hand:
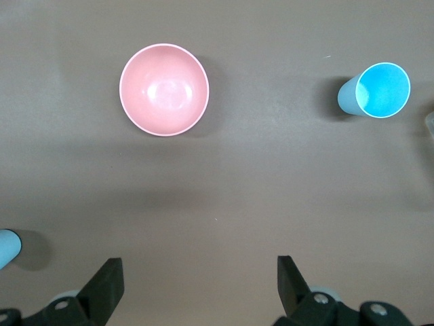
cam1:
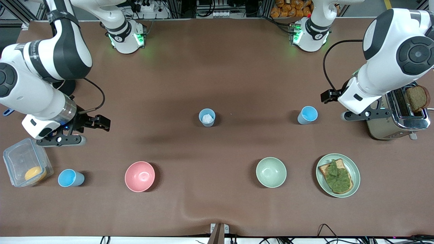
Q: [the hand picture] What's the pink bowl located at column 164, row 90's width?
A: About 13.4 centimeters
